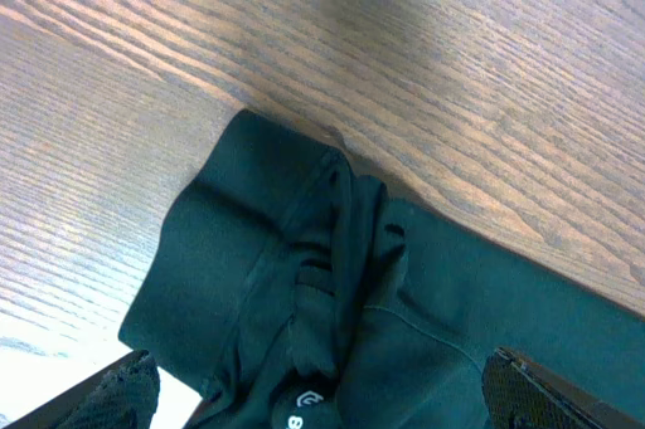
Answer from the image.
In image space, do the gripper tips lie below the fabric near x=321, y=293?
yes
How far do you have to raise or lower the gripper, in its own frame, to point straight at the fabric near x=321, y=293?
down by 80 mm
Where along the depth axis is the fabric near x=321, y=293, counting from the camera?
approx. 259 mm
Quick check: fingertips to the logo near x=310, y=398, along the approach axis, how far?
approx. 115 mm
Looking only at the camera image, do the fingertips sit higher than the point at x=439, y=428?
yes
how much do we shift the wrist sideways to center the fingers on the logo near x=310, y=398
left by 7 mm
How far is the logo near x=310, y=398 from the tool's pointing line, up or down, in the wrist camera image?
down by 141 mm
